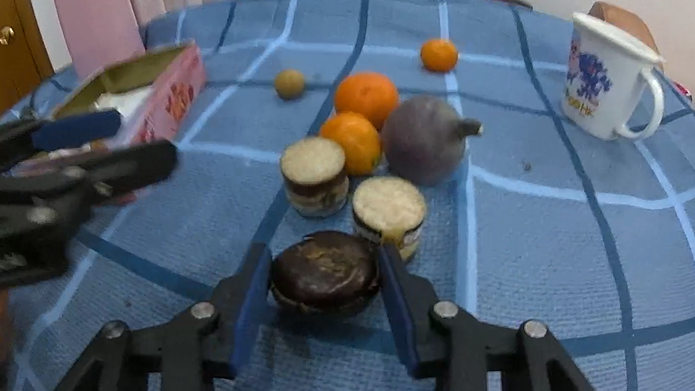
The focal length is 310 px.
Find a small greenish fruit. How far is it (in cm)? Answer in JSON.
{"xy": [289, 84], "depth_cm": 26.0}
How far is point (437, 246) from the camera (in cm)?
14.3
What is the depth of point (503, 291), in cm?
11.8
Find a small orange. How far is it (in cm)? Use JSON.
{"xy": [438, 56], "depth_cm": 28.0}
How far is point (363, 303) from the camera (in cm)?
10.4
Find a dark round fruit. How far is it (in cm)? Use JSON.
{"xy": [325, 275], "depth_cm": 10.6}
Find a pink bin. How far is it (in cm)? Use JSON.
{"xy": [97, 5], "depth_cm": 33.8}
